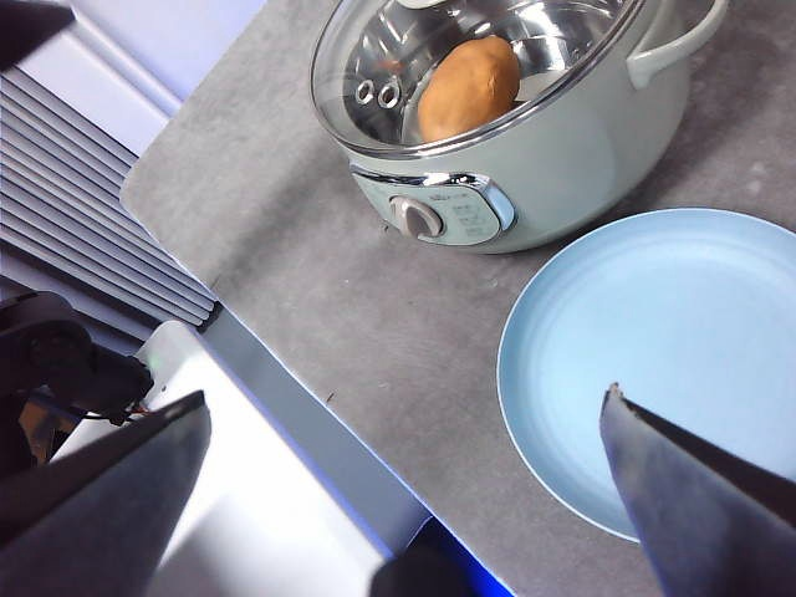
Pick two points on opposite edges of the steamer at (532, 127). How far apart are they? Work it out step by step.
Physical size ≈ 23.2 cm
Opposite edges: (325, 127), (677, 127)
Size in the image = 677 − 325 = 352 px
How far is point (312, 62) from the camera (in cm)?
41.2
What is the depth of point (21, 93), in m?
1.203
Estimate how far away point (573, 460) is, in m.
0.338
